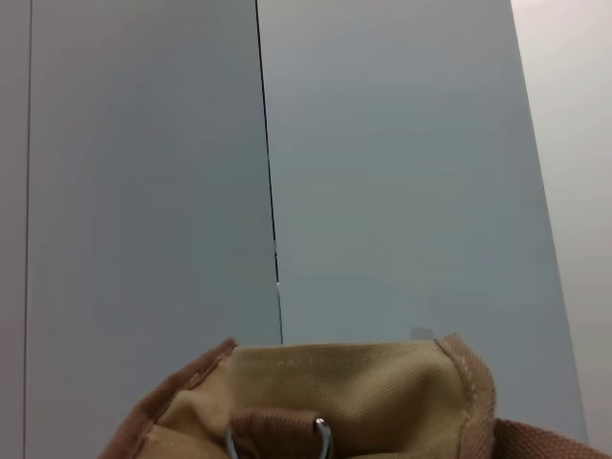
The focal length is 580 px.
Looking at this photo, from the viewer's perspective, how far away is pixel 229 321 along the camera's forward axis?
2.354 ft

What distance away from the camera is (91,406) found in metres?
0.54

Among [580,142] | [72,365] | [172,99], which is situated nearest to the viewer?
[72,365]

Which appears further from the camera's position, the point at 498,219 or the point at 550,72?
the point at 550,72

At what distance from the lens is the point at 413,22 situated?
0.85m

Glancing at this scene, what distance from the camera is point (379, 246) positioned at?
2.691 feet

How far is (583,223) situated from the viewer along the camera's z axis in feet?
3.08

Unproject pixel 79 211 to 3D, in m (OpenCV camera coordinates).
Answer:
(-0.208, -0.019, 0.556)

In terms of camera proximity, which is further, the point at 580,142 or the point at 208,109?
the point at 580,142

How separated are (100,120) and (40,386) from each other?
0.863ft

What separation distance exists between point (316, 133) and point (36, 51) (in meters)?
0.40

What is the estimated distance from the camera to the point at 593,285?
932 mm

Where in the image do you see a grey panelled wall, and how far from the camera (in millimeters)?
(382, 173), 831 millimeters

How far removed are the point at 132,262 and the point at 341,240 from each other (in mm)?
324

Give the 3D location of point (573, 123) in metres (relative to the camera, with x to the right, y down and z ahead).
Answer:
(0.438, -0.174, 0.942)

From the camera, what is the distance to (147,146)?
0.64m

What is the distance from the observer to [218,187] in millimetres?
735

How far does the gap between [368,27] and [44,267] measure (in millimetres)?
571
